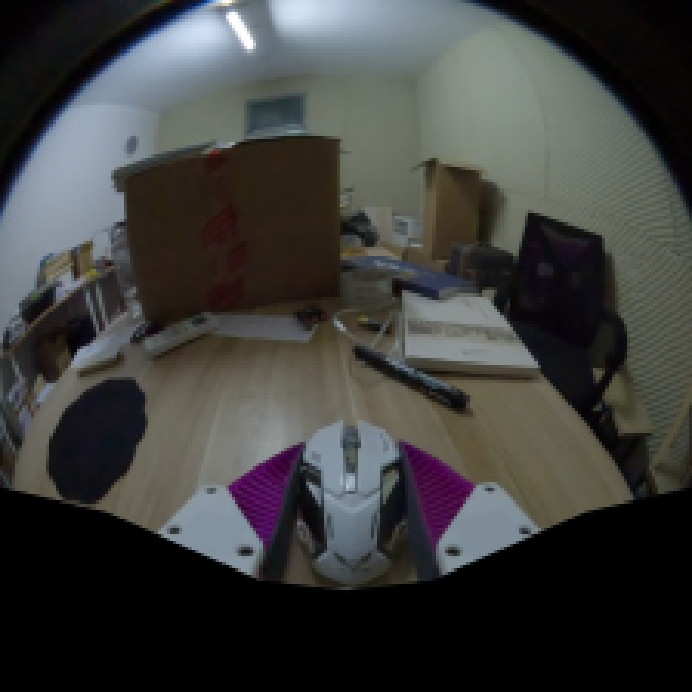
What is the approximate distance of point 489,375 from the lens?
286 mm

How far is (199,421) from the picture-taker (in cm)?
23.2

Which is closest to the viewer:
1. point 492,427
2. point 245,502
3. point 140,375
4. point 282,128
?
point 245,502

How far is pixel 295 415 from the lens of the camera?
0.24m

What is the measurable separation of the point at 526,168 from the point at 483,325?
175.0cm

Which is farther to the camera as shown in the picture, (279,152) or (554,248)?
(554,248)

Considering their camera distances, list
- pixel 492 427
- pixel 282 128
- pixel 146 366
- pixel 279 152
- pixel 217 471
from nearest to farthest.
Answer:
pixel 217 471, pixel 492 427, pixel 146 366, pixel 279 152, pixel 282 128

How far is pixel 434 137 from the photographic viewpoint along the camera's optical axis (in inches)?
95.05

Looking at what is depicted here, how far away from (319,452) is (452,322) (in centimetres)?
30.8

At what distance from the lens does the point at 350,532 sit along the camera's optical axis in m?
0.09

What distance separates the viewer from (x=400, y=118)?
8.768ft

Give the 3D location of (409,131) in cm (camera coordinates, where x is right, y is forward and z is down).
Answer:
(87.3, 277.4, -297.3)

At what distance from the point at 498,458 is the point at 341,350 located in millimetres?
225

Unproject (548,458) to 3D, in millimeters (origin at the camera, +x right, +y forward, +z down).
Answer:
(180, 172, 101)

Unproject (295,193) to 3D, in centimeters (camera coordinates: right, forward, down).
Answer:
(-8.8, 40.3, -26.0)

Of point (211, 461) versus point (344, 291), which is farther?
point (344, 291)

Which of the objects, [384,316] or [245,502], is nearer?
[245,502]

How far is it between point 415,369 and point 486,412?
0.09 metres

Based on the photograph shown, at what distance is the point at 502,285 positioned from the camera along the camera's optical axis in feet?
3.35

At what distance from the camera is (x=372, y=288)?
1.430 ft

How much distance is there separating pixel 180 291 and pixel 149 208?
0.18 m

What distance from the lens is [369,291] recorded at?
43.7cm

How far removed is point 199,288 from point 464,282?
52.8 cm
